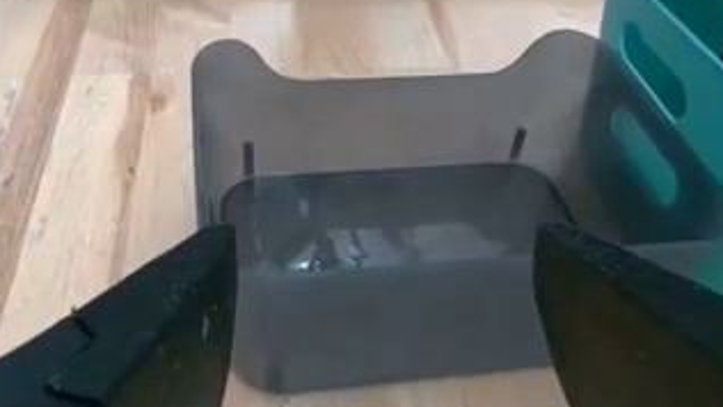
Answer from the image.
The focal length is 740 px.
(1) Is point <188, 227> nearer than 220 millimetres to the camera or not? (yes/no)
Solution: no
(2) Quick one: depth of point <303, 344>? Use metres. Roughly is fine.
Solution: Somewhere near 0.27 metres.
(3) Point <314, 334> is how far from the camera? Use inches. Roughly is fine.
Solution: Roughly 10 inches from the viewpoint.
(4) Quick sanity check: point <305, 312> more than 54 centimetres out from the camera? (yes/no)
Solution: no
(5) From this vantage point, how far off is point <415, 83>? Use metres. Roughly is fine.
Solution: It's about 0.36 metres away.
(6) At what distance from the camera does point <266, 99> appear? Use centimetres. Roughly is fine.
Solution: Somewhere near 34 centimetres.
